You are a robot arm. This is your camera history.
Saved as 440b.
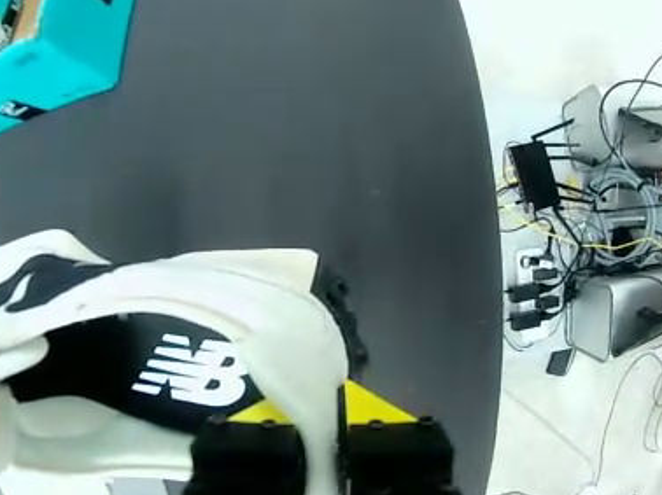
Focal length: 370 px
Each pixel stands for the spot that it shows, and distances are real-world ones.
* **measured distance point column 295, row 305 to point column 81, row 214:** 0.386 m
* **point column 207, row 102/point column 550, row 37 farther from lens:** point column 550, row 37
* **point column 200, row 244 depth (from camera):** 0.362 m
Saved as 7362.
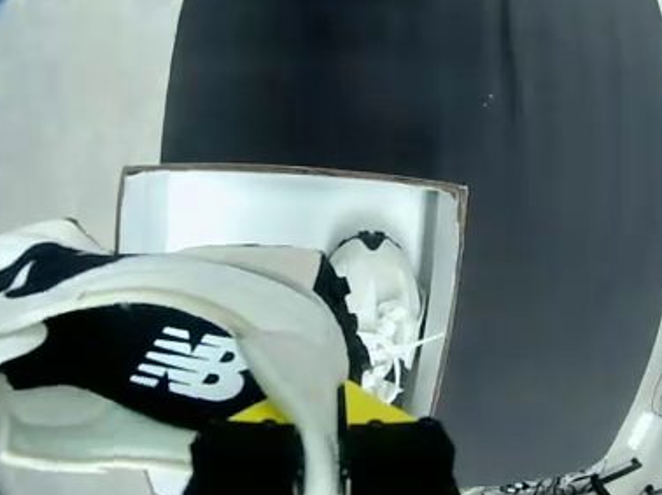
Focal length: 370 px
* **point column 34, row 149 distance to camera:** 0.397 m
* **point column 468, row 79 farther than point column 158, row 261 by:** 0.240 m
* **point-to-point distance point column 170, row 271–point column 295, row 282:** 0.050 m
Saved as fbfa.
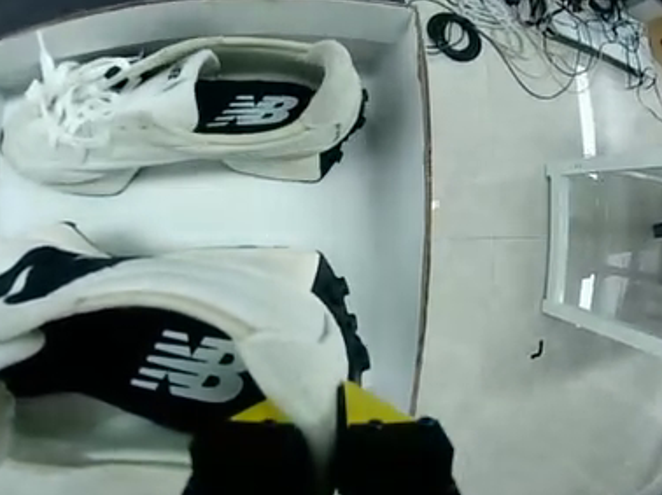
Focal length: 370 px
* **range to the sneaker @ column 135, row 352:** 0.133 m
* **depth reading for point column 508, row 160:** 1.179 m
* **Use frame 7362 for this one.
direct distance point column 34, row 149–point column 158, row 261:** 0.493 m
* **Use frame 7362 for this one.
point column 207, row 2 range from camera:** 0.350 m
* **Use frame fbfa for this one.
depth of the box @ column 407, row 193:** 0.233 m
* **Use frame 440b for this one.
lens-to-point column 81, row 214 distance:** 0.371 m
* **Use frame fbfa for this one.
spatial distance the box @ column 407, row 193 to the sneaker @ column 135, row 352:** 0.182 m
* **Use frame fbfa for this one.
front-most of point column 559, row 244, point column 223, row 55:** point column 223, row 55
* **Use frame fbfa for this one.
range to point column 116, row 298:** 0.105 m
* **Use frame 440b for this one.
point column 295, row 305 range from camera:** 0.121 m
